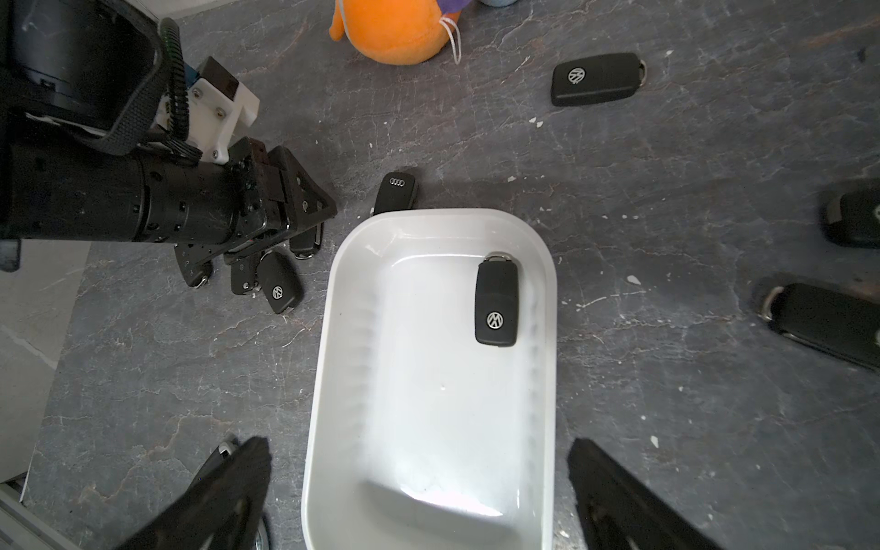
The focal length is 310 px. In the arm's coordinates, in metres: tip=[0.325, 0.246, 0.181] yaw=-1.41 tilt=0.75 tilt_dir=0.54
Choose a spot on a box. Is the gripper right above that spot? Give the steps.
Box: pixel (332, 305)
Spot straight below the gripper: (491, 389)
Gap right in the image ~ -0.111 m
Gap up in the image ~ 0.060 m
Image right, in the arm's axes = (cos(yaw), sin(yaw)) = (cos(-1.41), sin(-1.41)) = (0.160, -0.987)
Image up, in the arm's axes = (-sin(yaw), cos(yaw)) = (0.987, 0.160)
Move = gap right * image right + gap up * image up = -0.111 * (0.160, -0.987) + 0.060 * (0.987, 0.160) = (0.041, 0.119) m
Goal = tip + move = (0.325, 0.246) + (0.041, 0.119) = (0.366, 0.365) m
Distance to move = sqrt(0.041**2 + 0.119**2) = 0.126 m
Lined up (within 0.02 m)? 0.126 >= 0.02, so no
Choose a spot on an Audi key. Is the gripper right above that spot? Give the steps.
Audi key: pixel (398, 193)
Spot straight below the gripper: (491, 389)
Gap right in the image ~ -0.076 m
Gap up in the image ~ 0.160 m
Image right, in the arm's axes = (cos(yaw), sin(yaw)) = (cos(-1.41), sin(-1.41)) = (0.160, -0.987)
Image up, in the arm's axes = (-sin(yaw), cos(yaw)) = (0.987, 0.160)
Move = gap right * image right + gap up * image up = -0.076 * (0.160, -0.987) + 0.160 * (0.987, 0.160) = (0.146, 0.101) m
Goal = tip + move = (0.325, 0.246) + (0.146, 0.101) = (0.471, 0.347) m
Distance to move = sqrt(0.146**2 + 0.101**2) = 0.178 m
Lined up (within 0.02 m)? 0.178 >= 0.02, so no
